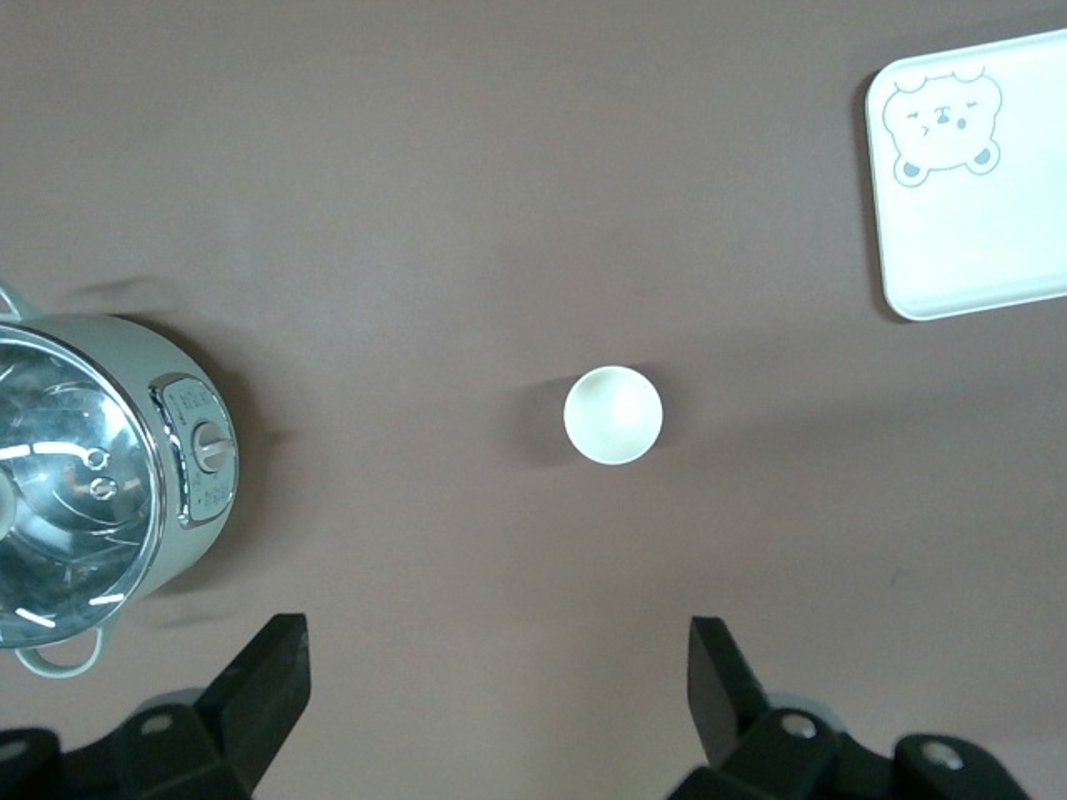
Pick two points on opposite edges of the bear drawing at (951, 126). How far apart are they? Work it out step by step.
Physical size ≈ 8.9 cm
Edge pixels: (892, 137), (994, 119)
Apparent size = √((994 - 892)² + (137 - 119)²) = 104 px
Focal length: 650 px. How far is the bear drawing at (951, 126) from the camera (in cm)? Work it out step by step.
Distance = focal length × physical size / apparent size = 650 × 8.9 / 104 = 55.6 cm
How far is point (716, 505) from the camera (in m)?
0.601
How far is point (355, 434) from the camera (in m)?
0.591
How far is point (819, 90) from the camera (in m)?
0.553
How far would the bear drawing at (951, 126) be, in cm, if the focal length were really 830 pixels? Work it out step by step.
Distance = focal length × physical size / apparent size = 830 × 8.9 / 104 = 71.0 cm
